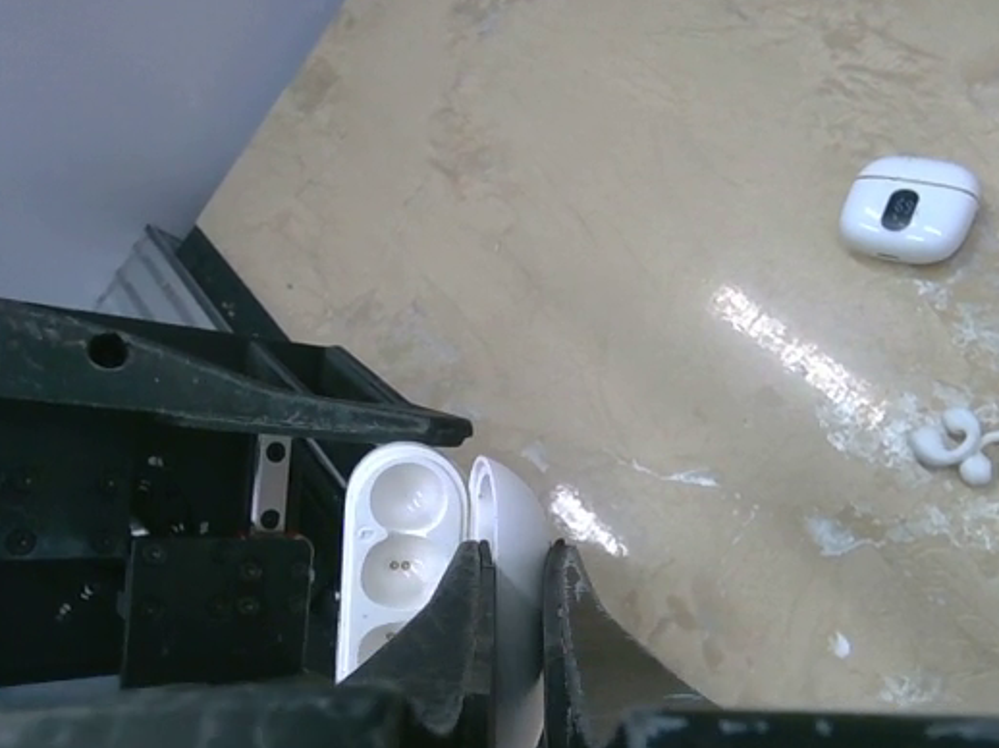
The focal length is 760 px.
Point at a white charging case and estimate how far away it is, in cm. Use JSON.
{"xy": [911, 207], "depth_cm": 32.5}
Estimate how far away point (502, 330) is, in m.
0.452
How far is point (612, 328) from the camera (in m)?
0.415
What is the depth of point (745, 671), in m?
0.345
